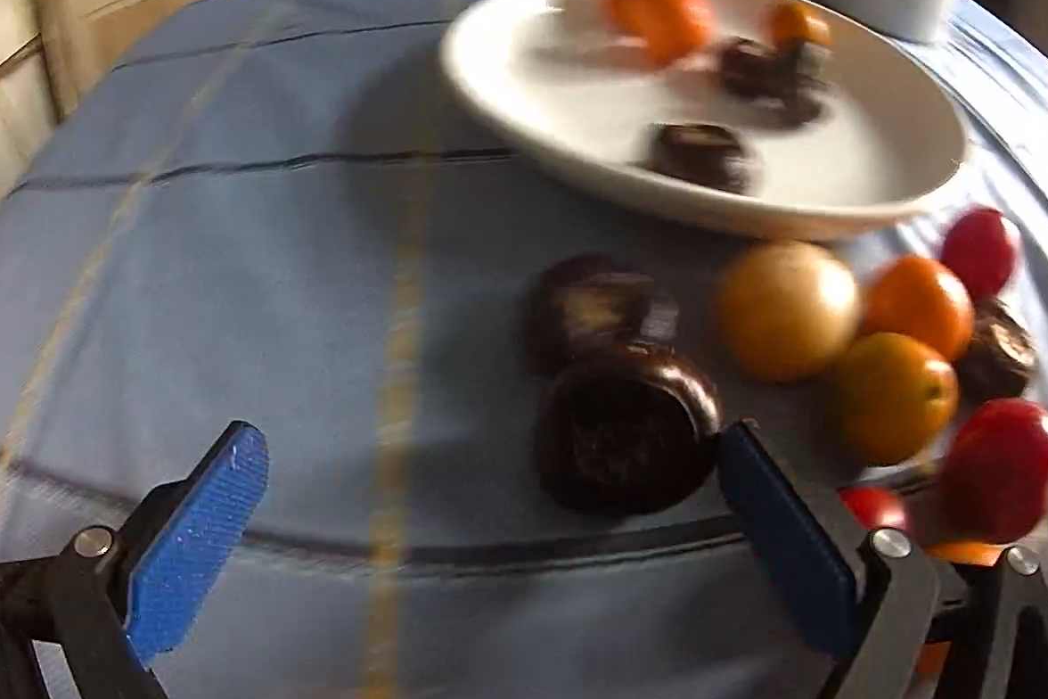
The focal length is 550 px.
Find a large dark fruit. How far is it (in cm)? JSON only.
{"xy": [588, 301], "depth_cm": 14.5}
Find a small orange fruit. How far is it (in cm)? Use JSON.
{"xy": [921, 301], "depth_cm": 12.4}
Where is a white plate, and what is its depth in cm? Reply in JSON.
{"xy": [534, 60], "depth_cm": 27.4}
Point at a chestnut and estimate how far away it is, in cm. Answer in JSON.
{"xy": [628, 426], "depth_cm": 11.1}
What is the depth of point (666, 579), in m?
0.113
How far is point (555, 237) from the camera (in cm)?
19.6
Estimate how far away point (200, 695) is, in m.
0.094
